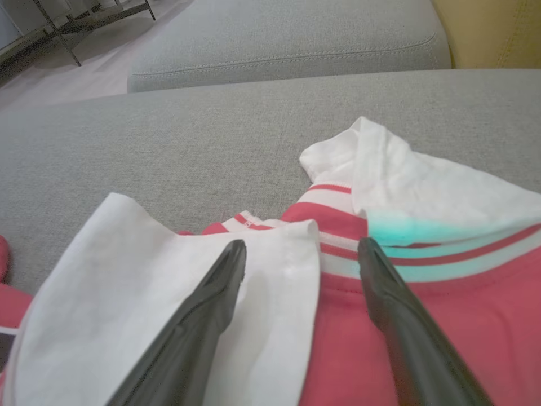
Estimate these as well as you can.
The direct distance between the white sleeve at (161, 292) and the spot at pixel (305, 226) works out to 6.1 cm.
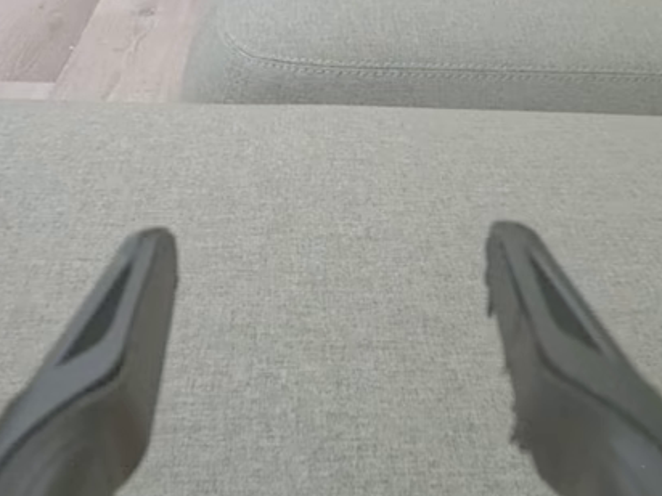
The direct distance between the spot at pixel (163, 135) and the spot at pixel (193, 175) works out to 5.2 cm.
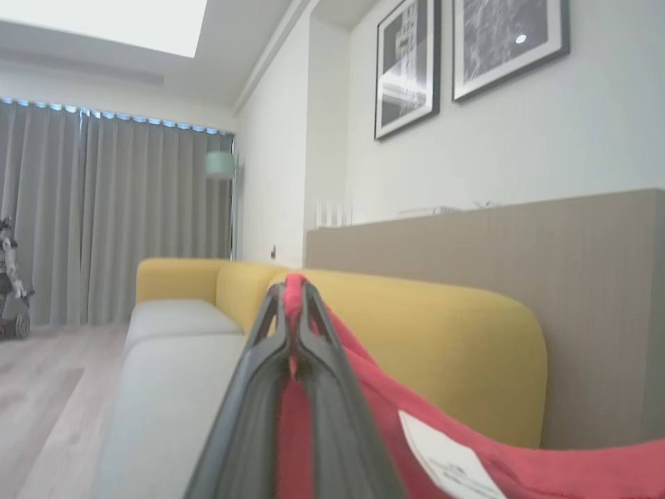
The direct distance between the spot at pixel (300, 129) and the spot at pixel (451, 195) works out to 106.9 cm.
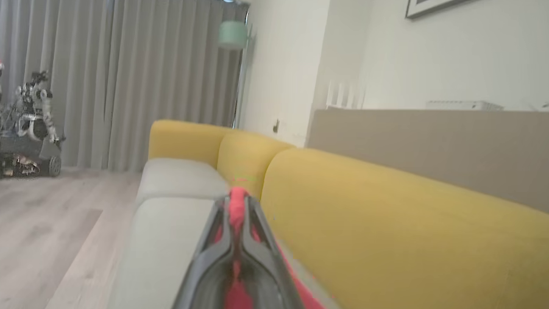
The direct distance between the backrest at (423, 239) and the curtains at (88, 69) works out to 347.4 cm.
